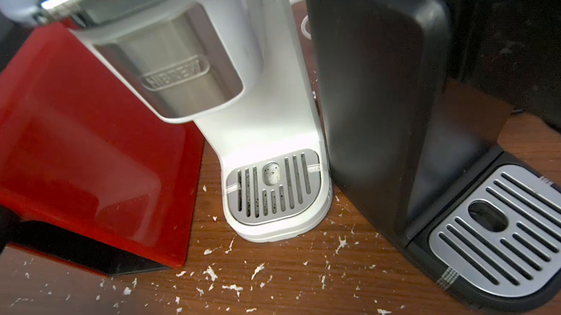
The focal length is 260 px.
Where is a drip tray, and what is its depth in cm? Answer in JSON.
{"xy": [271, 188], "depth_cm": 27.5}
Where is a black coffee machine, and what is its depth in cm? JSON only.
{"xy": [530, 26], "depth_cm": 7.1}
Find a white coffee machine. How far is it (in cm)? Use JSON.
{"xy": [185, 20], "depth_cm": 10.3}
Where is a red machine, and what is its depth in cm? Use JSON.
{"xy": [43, 164], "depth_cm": 18.1}
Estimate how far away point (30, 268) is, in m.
0.368
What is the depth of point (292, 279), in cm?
25.1
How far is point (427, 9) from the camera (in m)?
0.086
